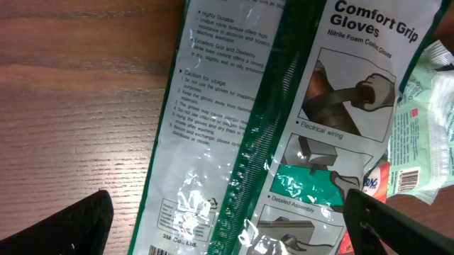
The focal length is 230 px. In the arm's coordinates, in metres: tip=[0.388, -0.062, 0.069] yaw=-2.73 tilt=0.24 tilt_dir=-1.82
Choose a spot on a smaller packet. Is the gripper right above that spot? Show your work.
Smaller packet: pixel (419, 163)
Where the gripper would land: (214, 168)
Gap right in the picture ≈ 0.157 m
Gap up in the picture ≈ -0.011 m (measured in the arm's xy plane; from this camera angle, the point appears above the landing spot)
Picture right, in the arm's axes = (cos(yaw), sin(yaw)) = (cos(-2.73), sin(-2.73)) = (-0.916, -0.400)
Picture up, in the arm's axes = (-sin(yaw), cos(yaw)) = (0.400, -0.916)
Move = gap right · picture right + gap up · picture up = 0.157 · (-0.916, -0.400) + (-0.011) · (0.400, -0.916) = (-0.148, -0.053) m
Target = tip + move = (0.388, -0.062) + (-0.148, -0.053) = (0.240, -0.115) m
Length of the move = √((-0.148)² + (-0.053)²) = 0.157 m
Lined up (within 0.02 m)? 0.157 ≥ 0.02, so no
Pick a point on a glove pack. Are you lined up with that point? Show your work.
Glove pack: pixel (284, 127)
Where the gripper would land: (214, 168)
Gap right in the picture ≈ 0.039 m
Gap up in the picture ≈ 0.026 m
Picture right, in the arm's axes = (cos(yaw), sin(yaw)) = (cos(-2.73), sin(-2.73)) = (-0.916, -0.400)
Picture up, in the arm's axes = (-sin(yaw), cos(yaw)) = (0.400, -0.916)
Move = gap right · picture right + gap up · picture up = 0.039 · (-0.916, -0.400) + 0.026 · (0.400, -0.916) = (-0.025, -0.039) m
Target = tip + move = (0.388, -0.062) + (-0.025, -0.039) = (0.363, -0.101) m
Length of the move = √((-0.025)² + (-0.039)²) = 0.046 m
Lined up (within 0.02 m)? 0.046 ≥ 0.02, so no
